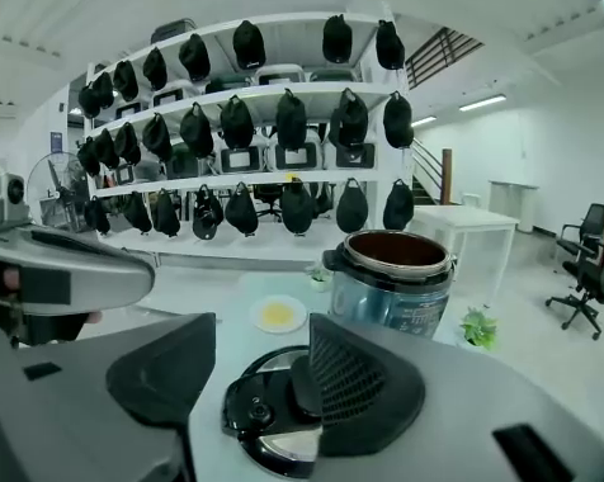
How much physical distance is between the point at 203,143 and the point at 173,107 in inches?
11.77

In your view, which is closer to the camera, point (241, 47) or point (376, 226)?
point (241, 47)

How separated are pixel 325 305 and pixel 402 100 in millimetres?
905

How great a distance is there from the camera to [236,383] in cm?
26.8

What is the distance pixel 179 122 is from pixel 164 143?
266 mm

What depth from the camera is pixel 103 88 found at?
531mm

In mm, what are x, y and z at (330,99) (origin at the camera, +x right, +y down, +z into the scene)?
(179, -723, 857)

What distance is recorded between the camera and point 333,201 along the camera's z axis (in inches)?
77.02

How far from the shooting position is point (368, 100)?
88.5 centimetres

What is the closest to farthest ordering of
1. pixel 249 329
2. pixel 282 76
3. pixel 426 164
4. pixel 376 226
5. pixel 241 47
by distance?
1. pixel 249 329
2. pixel 241 47
3. pixel 282 76
4. pixel 376 226
5. pixel 426 164

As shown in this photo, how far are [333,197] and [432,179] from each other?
10.385ft

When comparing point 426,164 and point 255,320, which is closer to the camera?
point 255,320

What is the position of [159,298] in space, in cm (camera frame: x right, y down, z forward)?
(-106.0, 47.4, 118.6)

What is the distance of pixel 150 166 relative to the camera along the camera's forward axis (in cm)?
98.4

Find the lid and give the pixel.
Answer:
(267, 420)

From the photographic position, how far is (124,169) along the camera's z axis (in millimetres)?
900

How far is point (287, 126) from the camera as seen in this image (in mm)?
722

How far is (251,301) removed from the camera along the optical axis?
1.824 feet

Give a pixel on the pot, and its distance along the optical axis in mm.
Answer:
(391, 277), 316 mm
